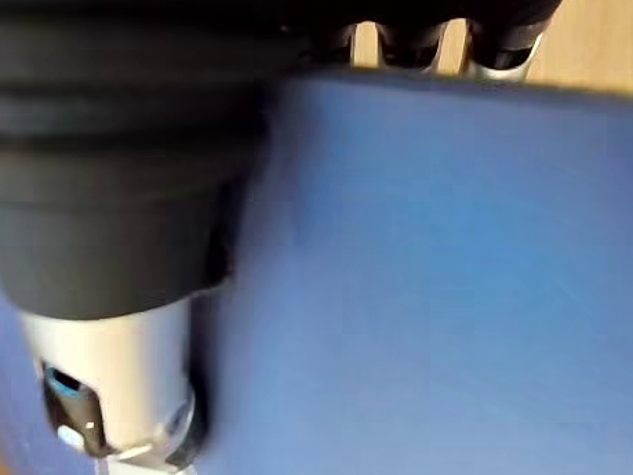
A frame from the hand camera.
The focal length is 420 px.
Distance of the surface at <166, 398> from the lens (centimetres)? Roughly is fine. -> Approximately 9 cm.
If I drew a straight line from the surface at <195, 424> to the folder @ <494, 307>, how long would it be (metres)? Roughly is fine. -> Approximately 0.08 m.
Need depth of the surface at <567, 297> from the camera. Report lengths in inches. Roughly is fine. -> Approximately 2 in.
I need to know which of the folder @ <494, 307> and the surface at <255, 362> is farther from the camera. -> The surface at <255, 362>.
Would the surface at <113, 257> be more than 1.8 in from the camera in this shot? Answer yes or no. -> Yes.
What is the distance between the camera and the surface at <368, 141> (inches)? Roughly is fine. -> Approximately 3 in.
